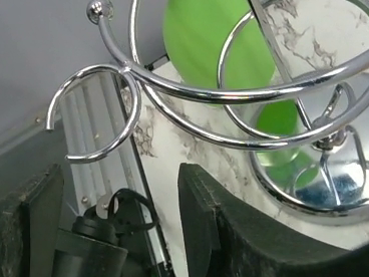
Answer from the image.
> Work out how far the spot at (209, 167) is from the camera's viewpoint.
about 420 millimetres
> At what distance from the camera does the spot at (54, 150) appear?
about 522 millimetres
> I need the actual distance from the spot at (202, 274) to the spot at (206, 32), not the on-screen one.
about 214 millimetres
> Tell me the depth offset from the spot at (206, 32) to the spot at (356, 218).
about 63 millimetres
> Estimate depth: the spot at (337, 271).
about 44 millimetres
